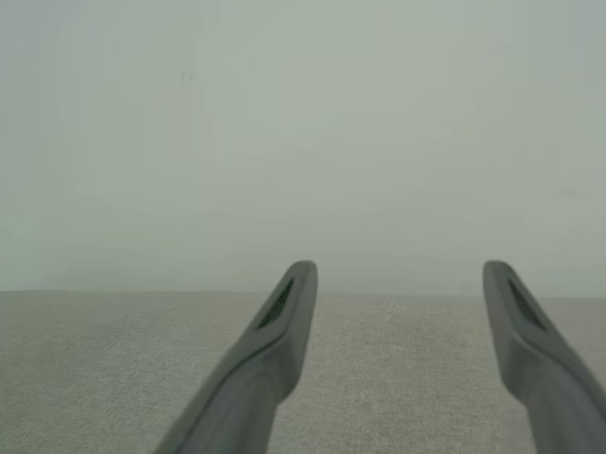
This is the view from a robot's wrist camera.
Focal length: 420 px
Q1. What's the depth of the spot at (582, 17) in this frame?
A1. 45.9 centimeters.

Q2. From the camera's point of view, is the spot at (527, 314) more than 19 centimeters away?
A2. No.

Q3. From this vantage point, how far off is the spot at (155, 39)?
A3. 65.0 centimeters.

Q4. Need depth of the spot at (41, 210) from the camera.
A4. 83.7 centimeters.

